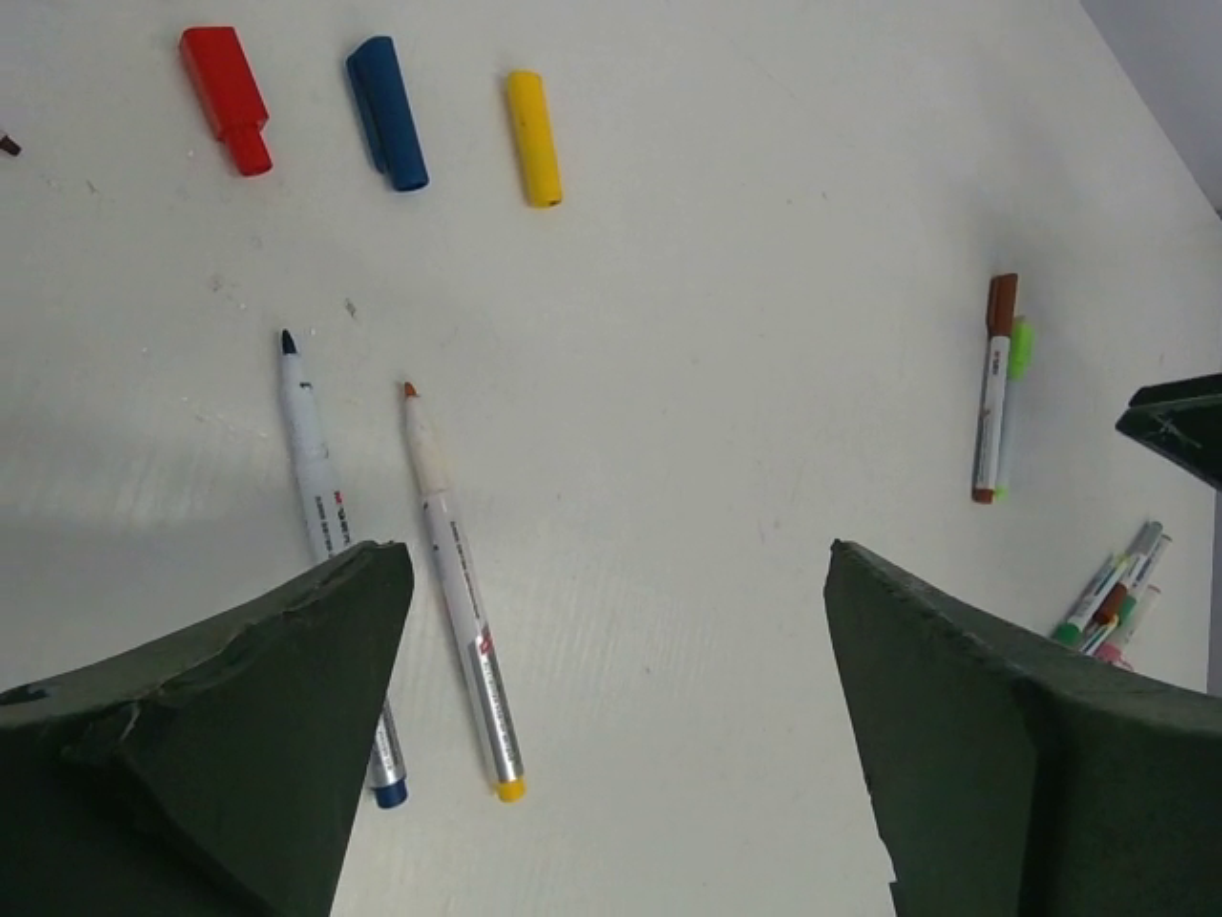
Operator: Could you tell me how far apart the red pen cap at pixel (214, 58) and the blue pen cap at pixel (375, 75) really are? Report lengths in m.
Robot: Best guess: 0.043 meters.
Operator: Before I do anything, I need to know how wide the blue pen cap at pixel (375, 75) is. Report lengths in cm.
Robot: Maybe 1.4 centimeters.
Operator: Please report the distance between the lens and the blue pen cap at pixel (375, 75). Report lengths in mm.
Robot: Close to 211 millimeters.
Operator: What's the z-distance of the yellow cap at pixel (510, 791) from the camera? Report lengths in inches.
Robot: The yellow cap at pixel (510, 791) sits about 9.2 inches away.
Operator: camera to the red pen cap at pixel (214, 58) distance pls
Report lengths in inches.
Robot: It's roughly 7.2 inches from the lens.
